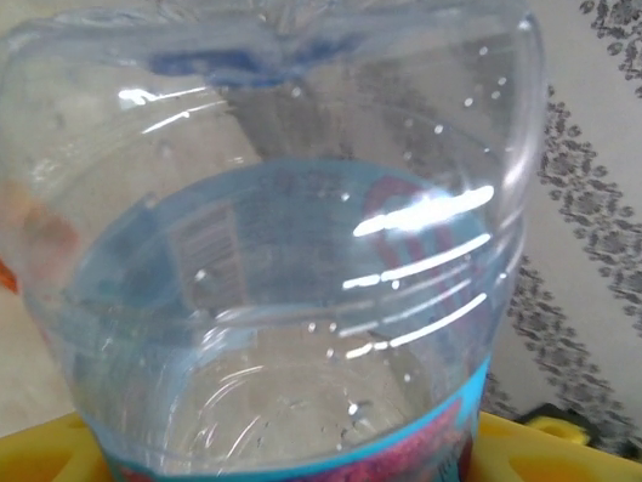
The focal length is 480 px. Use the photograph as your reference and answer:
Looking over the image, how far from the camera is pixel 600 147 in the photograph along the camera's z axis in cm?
61.2

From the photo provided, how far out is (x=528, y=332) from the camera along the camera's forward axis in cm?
70.4

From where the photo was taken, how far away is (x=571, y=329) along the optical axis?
67.9 cm

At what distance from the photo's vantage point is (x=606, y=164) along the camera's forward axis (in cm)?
61.4

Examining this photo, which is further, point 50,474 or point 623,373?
point 623,373

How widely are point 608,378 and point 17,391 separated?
0.709 metres

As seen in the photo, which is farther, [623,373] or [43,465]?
[623,373]

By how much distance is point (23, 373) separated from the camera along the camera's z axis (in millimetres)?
341

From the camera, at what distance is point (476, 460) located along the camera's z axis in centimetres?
7.2

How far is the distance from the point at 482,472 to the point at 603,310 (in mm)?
685

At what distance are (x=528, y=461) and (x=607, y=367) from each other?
0.712 m

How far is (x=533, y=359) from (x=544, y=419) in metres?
0.508

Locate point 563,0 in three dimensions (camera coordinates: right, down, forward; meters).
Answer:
(0.287, -0.285, 0.589)

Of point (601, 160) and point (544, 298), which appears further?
point (544, 298)

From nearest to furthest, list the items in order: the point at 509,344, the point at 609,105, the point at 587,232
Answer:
the point at 609,105 < the point at 587,232 < the point at 509,344

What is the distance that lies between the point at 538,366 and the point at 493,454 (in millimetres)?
716

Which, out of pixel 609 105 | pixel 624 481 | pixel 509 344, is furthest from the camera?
pixel 509 344

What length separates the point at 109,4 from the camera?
0.606m

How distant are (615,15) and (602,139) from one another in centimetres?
13.9

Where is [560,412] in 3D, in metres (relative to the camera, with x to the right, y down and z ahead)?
(0.125, 0.090, 0.255)

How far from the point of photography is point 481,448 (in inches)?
2.91

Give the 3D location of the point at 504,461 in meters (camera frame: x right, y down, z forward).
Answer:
(0.026, 0.032, 0.069)

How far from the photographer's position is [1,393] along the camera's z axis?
323 millimetres
